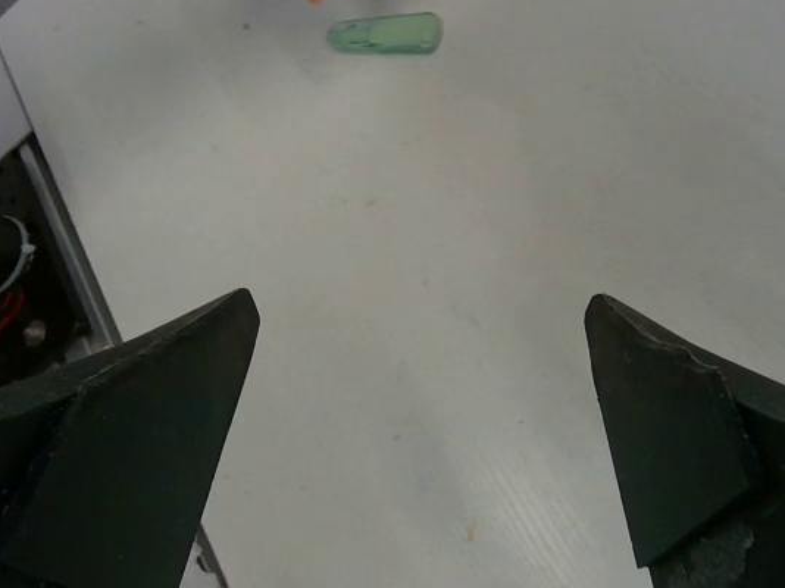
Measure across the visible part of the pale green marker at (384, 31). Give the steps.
Physical span ≈ 2.7 cm
Endpoints: (384, 16), (384, 53)
Span in pixels = 53 − 16 = 37 px
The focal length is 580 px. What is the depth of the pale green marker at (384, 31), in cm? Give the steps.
Depth = focal length × physical span ÷ span in pixels = 580 × 2.7 ÷ 37 = 42.3 cm
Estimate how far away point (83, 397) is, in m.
0.081
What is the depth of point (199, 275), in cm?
40.2
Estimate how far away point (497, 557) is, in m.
0.291
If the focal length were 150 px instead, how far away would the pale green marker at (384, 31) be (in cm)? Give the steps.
Depth = focal length × physical span ÷ span in pixels = 150 × 2.7 ÷ 37 = 10.9 cm
